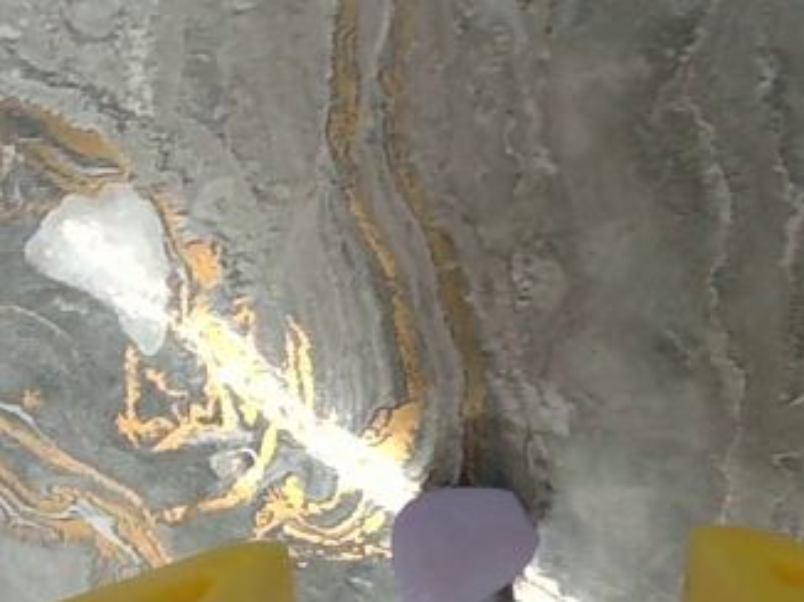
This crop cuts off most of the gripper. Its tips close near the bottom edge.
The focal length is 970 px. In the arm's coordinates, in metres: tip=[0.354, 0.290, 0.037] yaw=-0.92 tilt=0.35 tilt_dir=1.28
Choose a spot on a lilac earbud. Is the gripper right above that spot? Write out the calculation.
Lilac earbud: pixel (464, 544)
Spot straight below the gripper: (516, 502)
Gap right in the picture ≈ -0.005 m
Gap up in the picture ≈ -0.004 m
Picture right, in the arm's axes = (cos(yaw), sin(yaw)) = (cos(-0.92), sin(-0.92)) = (0.606, -0.796)
Picture up, in the arm's axes = (-sin(yaw), cos(yaw)) = (0.796, 0.606)
Move = gap right · picture right + gap up · picture up = -0.005 · (0.606, -0.796) + (-0.004) · (0.796, 0.606) = (-0.006, 0.002) m
Target = tip + move = (0.354, 0.290) + (-0.006, 0.002) = (0.348, 0.292) m
Length of the move = √((-0.006)² + 0.002²) = 0.006 m
Lined up (within 0.02 m)? 0.006 < 0.02, so yes
